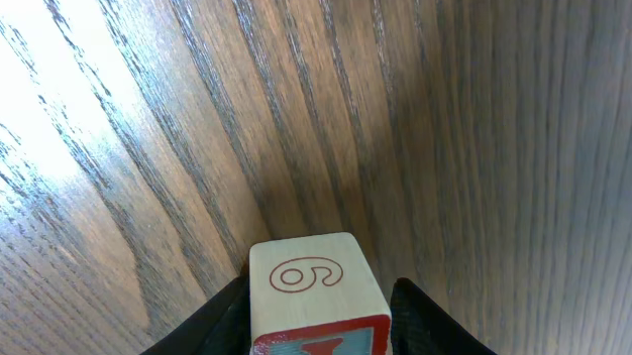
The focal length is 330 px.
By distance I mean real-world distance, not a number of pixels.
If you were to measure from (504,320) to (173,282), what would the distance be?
0.421 ft

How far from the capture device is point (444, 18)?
0.07 m

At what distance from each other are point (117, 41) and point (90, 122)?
0.060ft

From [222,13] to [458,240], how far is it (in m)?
0.09

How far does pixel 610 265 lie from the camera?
0.429 feet

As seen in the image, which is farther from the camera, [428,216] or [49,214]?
[428,216]

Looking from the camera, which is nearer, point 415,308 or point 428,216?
point 415,308

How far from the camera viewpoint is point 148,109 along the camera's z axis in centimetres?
7.1

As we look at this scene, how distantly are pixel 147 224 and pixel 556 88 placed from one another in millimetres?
115

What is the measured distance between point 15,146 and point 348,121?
2.87 inches

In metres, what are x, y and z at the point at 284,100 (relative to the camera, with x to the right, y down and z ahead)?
(-0.007, -0.018, 0.076)

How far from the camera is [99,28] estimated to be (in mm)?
63

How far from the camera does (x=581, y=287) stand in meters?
0.13

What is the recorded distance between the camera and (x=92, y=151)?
73mm

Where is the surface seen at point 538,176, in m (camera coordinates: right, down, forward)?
(0.070, 0.000, 0.102)

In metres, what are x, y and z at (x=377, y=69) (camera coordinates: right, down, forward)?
(0.014, -0.026, 0.077)

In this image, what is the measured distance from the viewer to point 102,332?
96 millimetres

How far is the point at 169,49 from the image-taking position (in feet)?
0.22

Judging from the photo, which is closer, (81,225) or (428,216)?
(81,225)

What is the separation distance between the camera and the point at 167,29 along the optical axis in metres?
0.07

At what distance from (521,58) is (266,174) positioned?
0.235ft
